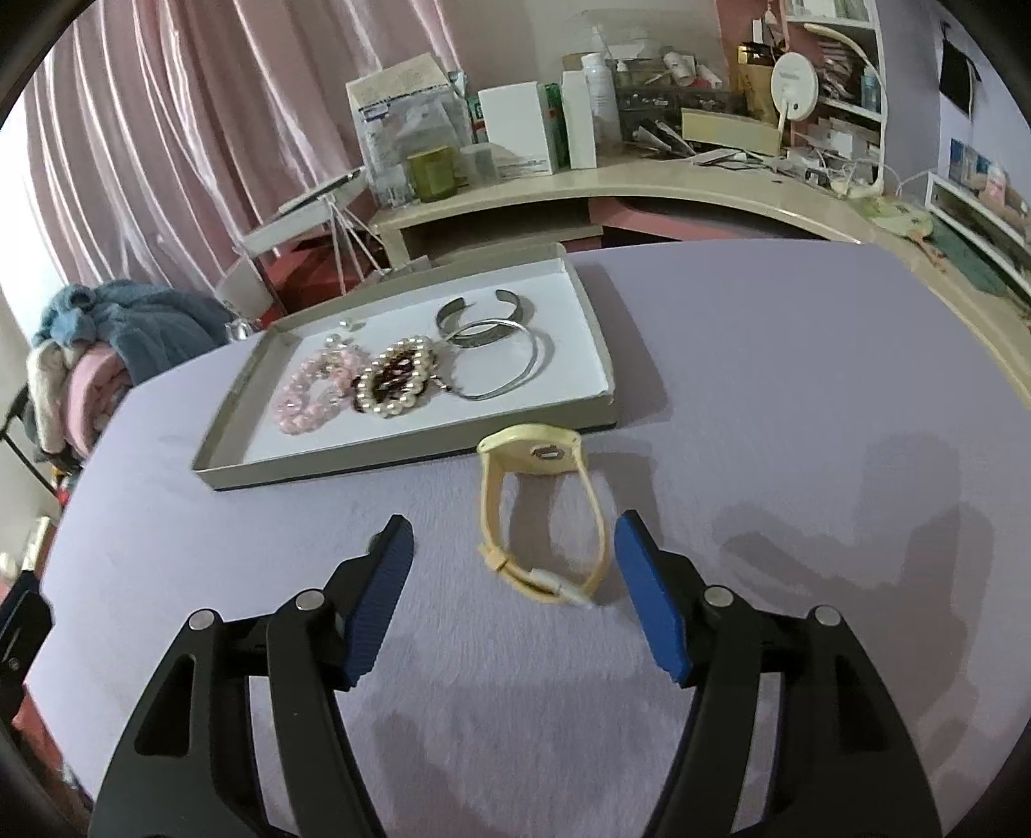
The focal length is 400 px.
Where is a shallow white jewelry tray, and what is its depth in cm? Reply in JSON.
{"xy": [241, 449], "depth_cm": 26.3}
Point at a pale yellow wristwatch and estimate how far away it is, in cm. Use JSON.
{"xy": [524, 449], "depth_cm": 17.5}
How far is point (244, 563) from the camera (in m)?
0.19
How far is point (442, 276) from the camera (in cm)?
33.2
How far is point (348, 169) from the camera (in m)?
0.78
